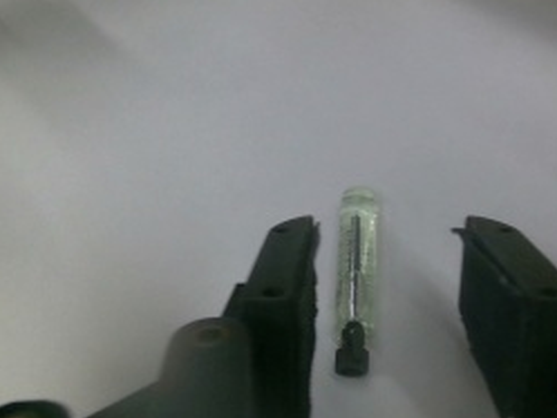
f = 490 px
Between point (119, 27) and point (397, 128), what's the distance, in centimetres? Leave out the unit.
14.5
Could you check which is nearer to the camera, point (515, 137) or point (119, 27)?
point (515, 137)
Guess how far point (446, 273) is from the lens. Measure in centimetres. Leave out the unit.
12.4
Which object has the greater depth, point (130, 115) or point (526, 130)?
point (130, 115)
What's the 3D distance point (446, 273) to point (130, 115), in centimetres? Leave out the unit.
13.3
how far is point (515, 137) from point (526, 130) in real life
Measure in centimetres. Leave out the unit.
0.4
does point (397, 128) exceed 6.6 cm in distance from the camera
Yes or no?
Yes
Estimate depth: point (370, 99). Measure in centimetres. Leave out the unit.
16.9
